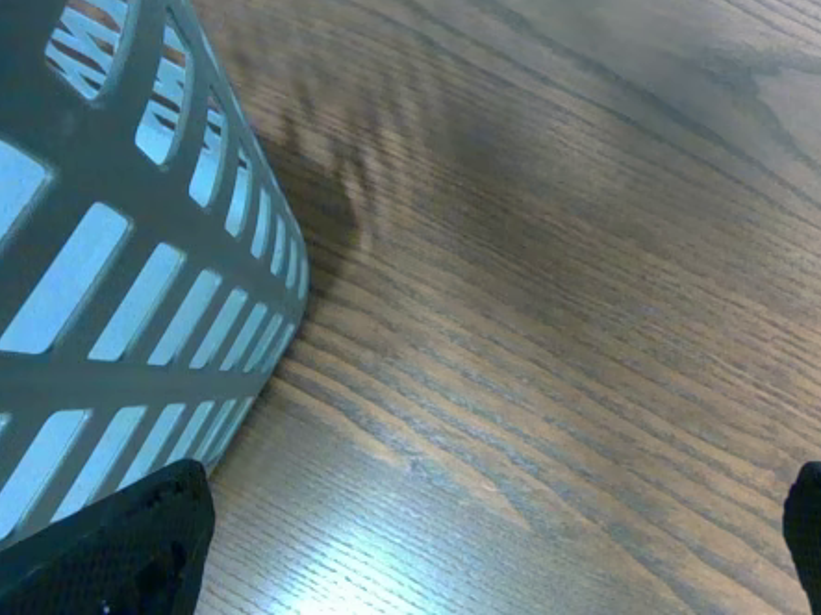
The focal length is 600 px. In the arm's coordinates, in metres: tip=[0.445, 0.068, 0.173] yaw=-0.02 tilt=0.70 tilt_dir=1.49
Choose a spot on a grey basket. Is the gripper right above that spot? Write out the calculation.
Grey basket: pixel (104, 256)
Spot straight below the gripper: (471, 456)
Gap right in the picture ~ -0.064 m
Gap up in the picture ~ 0.037 m
Picture right, in the arm's axes = (cos(yaw), sin(yaw)) = (cos(-0.02), sin(-0.02)) = (1.000, -0.020)
Picture up, in the arm's axes = (-sin(yaw), cos(yaw)) = (0.020, 1.000)
Move = gap right * picture right + gap up * picture up = -0.064 * (1.000, -0.020) + 0.037 * (0.020, 1.000) = (-0.063, 0.038) m
Target = tip + move = (0.445, 0.068) + (-0.063, 0.038) = (0.382, 0.106) m
Length of the move = sqrt((-0.063)**2 + 0.038**2) = 0.074 m
Lined up (within 0.02 m)? 0.074 >= 0.02, so no
